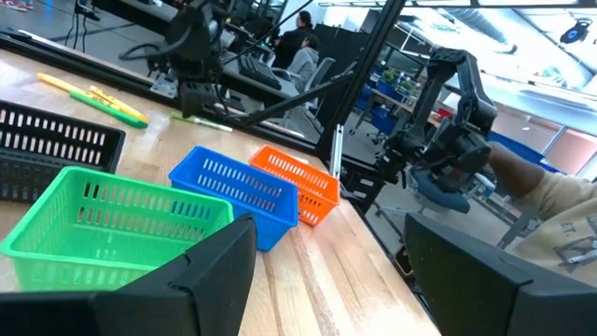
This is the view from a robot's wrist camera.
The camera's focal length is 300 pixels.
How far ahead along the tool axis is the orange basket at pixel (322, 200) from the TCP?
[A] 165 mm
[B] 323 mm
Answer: B
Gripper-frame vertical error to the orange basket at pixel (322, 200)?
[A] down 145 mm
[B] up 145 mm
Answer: A
